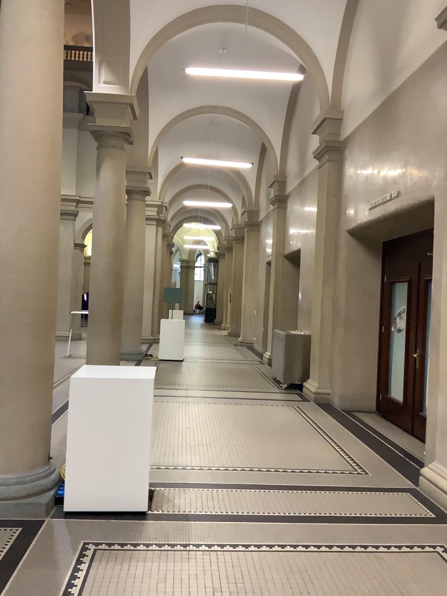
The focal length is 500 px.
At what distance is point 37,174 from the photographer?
3691mm

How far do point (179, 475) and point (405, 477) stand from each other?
2111 mm

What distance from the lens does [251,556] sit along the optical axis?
3.12 meters

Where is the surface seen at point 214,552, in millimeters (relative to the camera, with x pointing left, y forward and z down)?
(53, 3160, 1656)

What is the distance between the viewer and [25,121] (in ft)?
12.0

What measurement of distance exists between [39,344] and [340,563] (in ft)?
8.40

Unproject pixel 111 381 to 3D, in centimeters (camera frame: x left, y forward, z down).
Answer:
(82, 368, 67)

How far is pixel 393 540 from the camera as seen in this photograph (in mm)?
3393

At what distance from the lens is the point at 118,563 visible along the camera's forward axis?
2.97 meters

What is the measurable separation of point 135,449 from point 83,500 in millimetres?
511

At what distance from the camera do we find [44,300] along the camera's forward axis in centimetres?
376

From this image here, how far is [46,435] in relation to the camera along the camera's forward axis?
3.84 m

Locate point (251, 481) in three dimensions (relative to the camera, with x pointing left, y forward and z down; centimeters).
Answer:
(-25, 431, 165)

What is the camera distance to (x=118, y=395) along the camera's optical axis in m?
3.65

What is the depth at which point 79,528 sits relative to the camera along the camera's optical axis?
3.36 metres

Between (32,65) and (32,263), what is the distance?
57.3 inches
